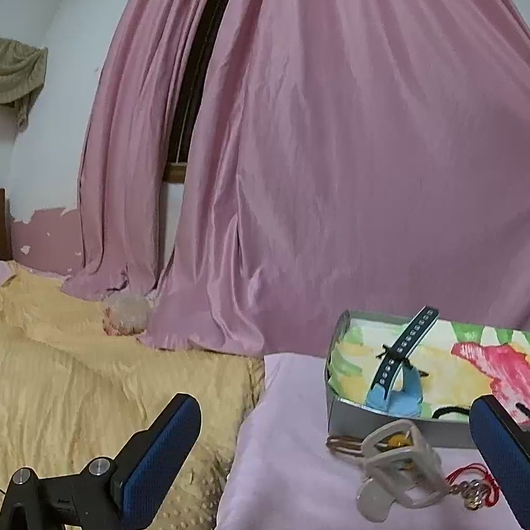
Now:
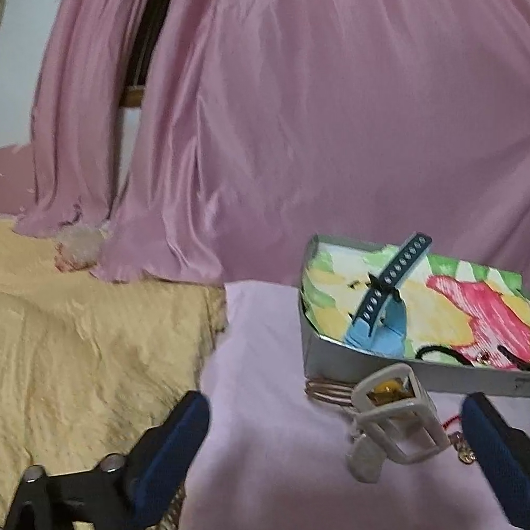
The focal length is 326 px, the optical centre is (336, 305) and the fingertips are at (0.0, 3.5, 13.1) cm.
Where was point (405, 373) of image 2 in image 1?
[406, 427]
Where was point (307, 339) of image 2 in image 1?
[330, 402]
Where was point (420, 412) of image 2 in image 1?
[416, 458]
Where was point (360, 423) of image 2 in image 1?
[368, 470]
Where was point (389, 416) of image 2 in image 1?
[394, 465]
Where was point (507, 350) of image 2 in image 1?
[525, 407]
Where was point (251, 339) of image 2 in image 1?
[282, 403]
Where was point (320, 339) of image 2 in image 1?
[340, 402]
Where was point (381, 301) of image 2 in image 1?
[394, 368]
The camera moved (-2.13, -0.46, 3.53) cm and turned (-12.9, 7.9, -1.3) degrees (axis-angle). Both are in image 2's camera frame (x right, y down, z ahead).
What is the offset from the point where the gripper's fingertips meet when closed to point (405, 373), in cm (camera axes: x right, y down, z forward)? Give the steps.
Same point in image 1: (406, 427)
Lens distortion: too large to triangulate
Depth ≈ 17.0 cm
Right of the camera ≈ 3.7 cm
Down from the camera ≈ 3.7 cm
From the fingertips = (right, down, depth) − fingertips = (3.7, 3.7, 17.0) − (0.0, 3.5, 13.1) = (3.7, 0.2, 3.9) cm
Between the fingers? no
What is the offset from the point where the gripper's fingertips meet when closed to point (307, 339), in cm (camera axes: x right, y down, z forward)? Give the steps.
Same point in image 1: (330, 402)
Lens distortion: small
Without the rotation = (330, 402) rotated by (12.9, -7.9, 1.3) degrees = (284, 326)
Shift in x = 284 − 307 = -23 px
Pixels from centre = 284 − 336 = -52 px
Depth = (focal length × move right − pixels from centre × move ahead) / shift = (326 × (-2.13) − (-52) × 3.53) / (-23) = (-694.38 − (-183.56)) / (-23) = -510.82 / (-23) = 22.2 cm
Right of the camera = (x − centre x) × depth / focal length = (307 − 336) × 22.2 / 326 = -2.0 cm
Down from the camera = (y − centre y) × depth / focal length = (339 − 305) × 22.2 / 326 = 2.3 cm
From the fingertips = (right, down, depth) − fingertips = (-2.0, 2.3, 22.2) − (0.0, 3.5, 13.1) = (-2.0, -1.2, 9.1) cm
Between the fingers? no
